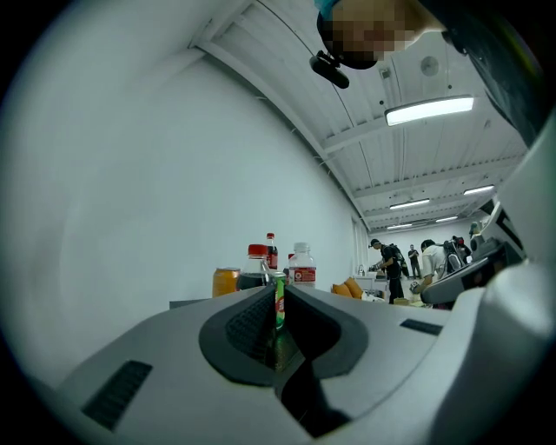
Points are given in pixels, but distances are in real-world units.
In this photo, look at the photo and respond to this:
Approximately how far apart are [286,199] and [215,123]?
813 mm

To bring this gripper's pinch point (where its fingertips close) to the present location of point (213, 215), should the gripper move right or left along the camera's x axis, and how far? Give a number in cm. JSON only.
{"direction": "left", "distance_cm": 36.4}

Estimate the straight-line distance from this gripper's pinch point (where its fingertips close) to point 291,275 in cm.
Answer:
17.7

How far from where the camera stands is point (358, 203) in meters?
3.432

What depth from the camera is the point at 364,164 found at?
6.885ft

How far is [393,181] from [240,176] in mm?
3300

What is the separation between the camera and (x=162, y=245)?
0.430 m

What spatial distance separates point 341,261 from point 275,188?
1865 mm

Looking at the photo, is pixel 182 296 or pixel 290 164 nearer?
pixel 182 296

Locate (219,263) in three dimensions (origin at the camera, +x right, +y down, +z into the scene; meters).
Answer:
(-0.319, 0.222, 0.619)

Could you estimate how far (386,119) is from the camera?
0.945 m

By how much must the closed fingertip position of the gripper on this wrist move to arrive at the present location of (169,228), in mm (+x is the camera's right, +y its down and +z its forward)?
(-492, -22, 357)

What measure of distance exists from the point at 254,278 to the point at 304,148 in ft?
6.358

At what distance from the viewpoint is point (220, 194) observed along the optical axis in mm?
686

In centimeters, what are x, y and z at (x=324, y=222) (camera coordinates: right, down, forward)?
(60.3, 2.9, 176.3)

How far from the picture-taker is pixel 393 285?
2.003 metres

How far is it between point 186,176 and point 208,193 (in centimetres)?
14.3

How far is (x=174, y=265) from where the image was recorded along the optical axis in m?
0.454

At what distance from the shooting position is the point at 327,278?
1603 millimetres

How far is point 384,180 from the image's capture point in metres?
2.423

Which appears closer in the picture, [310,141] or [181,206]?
[181,206]

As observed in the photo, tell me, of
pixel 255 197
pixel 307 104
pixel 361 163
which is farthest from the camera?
pixel 361 163

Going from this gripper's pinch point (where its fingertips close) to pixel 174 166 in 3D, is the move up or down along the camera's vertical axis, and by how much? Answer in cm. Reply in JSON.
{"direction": "up", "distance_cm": 31.8}

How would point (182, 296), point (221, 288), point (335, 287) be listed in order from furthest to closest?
point (335, 287), point (182, 296), point (221, 288)

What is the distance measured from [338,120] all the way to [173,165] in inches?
74.08

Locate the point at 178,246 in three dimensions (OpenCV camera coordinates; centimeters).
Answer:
(-45.3, 11.3, 48.4)
